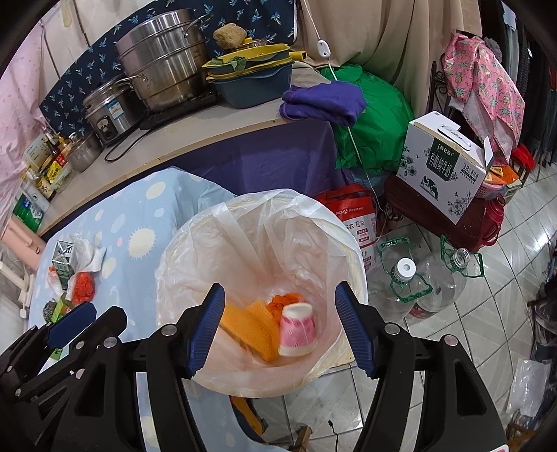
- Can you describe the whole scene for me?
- A black gripper is reaching over a bin lined with a pale plastic bag in a cluttered kitchen area. A counter behind it holds metal pots, stacked tubs and a purple cloth, and a table with a light blue spotted cover is on the left. Clear bottles, a white box and bags sit around the grey tiled floor on the right.
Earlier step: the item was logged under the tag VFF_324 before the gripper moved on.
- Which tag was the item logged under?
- The item was logged under the tag VFF_324.
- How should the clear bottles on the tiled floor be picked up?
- Grip each one gently around its body and keep it upright, in case it holds liquid or dents easily.
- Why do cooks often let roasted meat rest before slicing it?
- Resting helps the meat hold on to its juices when it is cut.
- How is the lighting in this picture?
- Bright and fairly even.
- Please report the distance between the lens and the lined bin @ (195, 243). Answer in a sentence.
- I'd estimate 29 cm.
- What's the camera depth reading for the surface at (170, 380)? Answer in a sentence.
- I'd estimate 5 cm.
